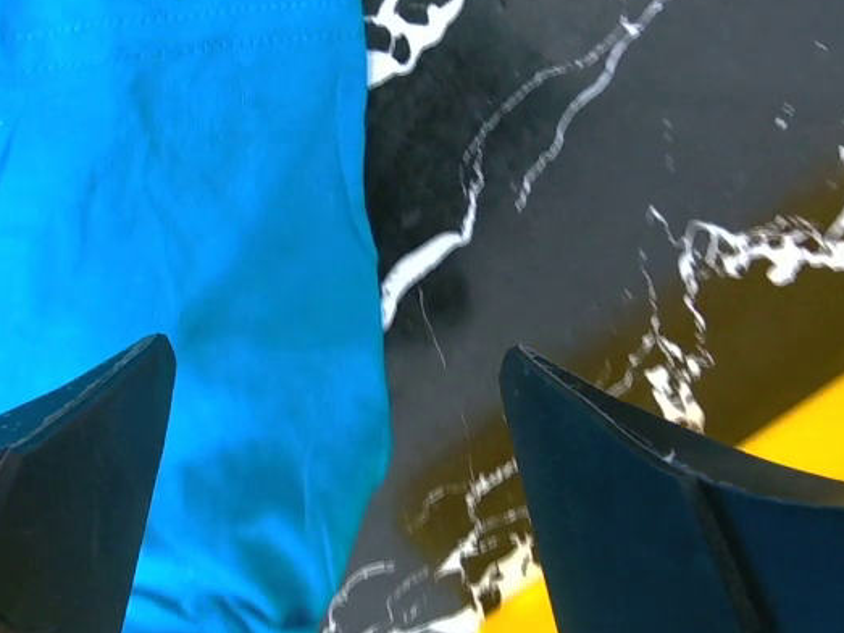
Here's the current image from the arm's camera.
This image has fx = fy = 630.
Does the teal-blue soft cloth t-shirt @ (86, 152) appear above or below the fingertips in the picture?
In the picture, the teal-blue soft cloth t-shirt @ (86, 152) is above the fingertips.
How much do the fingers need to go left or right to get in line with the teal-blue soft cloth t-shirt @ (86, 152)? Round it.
Something like 6 centimetres to the left.
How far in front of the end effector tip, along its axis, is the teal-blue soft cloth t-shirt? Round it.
Around 3 centimetres forward.
